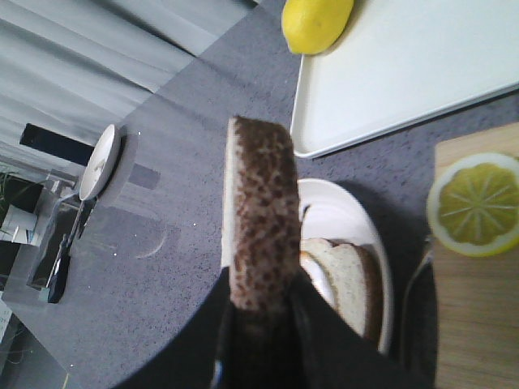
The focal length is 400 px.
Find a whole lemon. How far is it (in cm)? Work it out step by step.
Position in the image: (315, 22)
Opposite edges: (281, 27), (345, 27)
Apparent span = 345 - 281 = 64 px
True span ≈ 6.1 cm
Distance from the camera = focal length * true span / apparent span = 400 * 6.1 / 64 = 38.1 cm
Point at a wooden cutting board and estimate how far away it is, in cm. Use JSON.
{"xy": [478, 325], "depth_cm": 19.1}
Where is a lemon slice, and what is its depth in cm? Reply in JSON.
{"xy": [474, 205], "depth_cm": 21.1}
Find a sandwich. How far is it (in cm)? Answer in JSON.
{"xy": [349, 279], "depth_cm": 25.4}
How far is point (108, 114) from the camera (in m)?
1.085
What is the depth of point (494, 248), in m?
0.197
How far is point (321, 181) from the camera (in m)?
0.302
